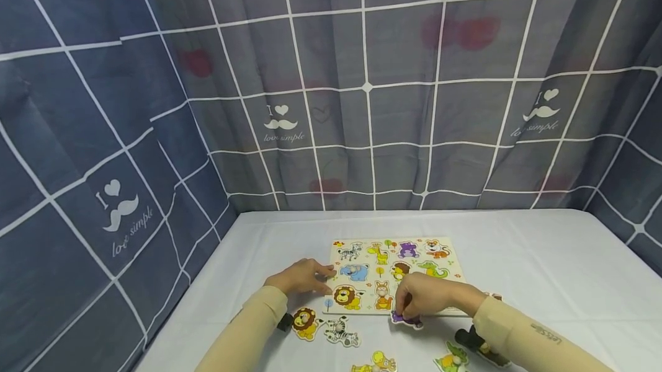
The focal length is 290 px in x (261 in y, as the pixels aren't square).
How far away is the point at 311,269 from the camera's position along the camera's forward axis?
0.60 m

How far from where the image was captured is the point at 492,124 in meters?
0.65

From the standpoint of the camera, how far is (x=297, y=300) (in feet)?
2.06

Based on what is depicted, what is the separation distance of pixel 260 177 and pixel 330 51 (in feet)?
1.42

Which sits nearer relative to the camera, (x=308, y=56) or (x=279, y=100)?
(x=308, y=56)

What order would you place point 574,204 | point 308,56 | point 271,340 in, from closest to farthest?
point 271,340
point 308,56
point 574,204

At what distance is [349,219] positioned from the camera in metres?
0.84

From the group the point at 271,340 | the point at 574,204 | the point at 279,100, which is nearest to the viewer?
the point at 271,340

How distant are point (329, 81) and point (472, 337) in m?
0.61

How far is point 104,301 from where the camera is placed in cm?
42.3

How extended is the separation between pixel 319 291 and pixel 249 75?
1.845 ft

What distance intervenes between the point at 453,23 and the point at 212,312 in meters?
0.82

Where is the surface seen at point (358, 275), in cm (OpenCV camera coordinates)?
(6.1, 22.5, 65.2)

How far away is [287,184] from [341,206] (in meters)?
0.18

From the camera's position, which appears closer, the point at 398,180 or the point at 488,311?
the point at 488,311

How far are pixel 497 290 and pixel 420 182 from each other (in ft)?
1.08

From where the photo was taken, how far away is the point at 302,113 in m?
0.71

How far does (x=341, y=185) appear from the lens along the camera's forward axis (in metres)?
0.83

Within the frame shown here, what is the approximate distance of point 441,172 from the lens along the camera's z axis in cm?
75.0

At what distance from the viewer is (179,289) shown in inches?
25.27

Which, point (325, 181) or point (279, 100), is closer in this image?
point (279, 100)

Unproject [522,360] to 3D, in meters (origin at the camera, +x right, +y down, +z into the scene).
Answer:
(0.249, 0.253, 0.372)

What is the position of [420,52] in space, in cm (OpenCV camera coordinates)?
(18.6, -30.9, 58.8)
